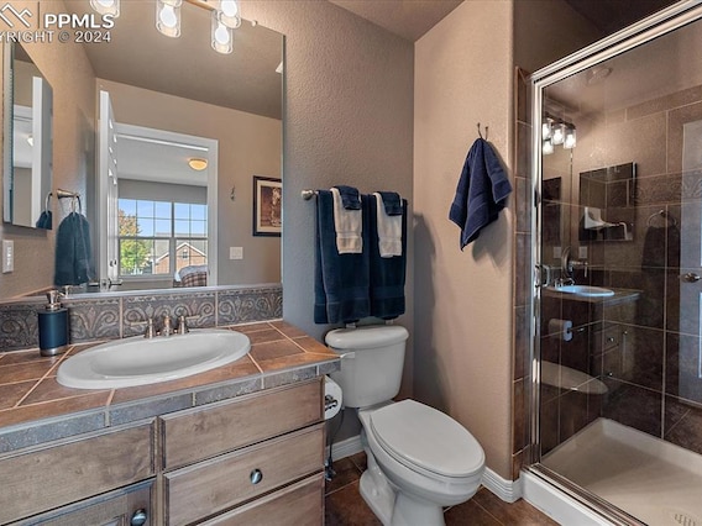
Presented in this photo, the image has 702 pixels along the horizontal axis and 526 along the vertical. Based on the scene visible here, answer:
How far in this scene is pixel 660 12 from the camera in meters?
1.08

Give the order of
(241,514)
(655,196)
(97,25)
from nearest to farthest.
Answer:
(241,514) < (97,25) < (655,196)

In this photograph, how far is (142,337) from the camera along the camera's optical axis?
3.75 feet

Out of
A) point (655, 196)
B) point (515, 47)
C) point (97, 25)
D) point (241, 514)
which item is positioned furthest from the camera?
point (655, 196)

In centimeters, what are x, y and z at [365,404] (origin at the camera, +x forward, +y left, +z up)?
(155, -7, -70)

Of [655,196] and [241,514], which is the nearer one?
[241,514]

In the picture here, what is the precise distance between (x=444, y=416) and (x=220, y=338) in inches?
38.7

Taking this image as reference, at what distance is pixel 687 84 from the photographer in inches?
62.3

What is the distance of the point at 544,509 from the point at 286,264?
1.59 meters

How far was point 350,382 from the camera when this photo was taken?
1503 millimetres

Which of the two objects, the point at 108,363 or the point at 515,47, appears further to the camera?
the point at 515,47

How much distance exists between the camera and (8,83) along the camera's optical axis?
101 cm

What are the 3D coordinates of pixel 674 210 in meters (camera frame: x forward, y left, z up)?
(1.67, -1.74, 0.28)

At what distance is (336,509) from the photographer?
4.56 feet

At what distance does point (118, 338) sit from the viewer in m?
1.17

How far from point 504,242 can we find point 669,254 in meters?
1.06

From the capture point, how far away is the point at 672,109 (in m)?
1.64

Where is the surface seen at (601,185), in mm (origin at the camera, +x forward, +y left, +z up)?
(1794, -1444, 447)

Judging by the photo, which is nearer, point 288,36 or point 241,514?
point 241,514

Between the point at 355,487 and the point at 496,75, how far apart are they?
2049 millimetres

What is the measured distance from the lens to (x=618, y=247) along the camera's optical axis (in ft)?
6.01

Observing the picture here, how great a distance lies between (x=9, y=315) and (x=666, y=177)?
2.95 m

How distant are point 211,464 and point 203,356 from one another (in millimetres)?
421
